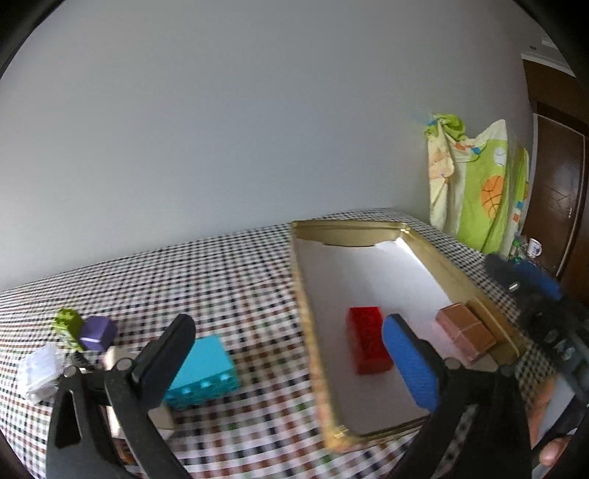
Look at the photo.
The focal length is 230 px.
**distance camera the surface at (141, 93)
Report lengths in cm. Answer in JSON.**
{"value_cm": 25.2}

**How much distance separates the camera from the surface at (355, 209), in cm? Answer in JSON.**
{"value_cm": 53.6}

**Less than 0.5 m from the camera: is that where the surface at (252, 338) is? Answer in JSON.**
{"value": true}

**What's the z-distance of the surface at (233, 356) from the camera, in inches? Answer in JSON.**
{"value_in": 7.6}

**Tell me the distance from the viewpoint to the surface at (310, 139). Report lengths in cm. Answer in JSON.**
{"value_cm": 41.4}

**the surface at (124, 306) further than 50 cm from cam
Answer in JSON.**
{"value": false}

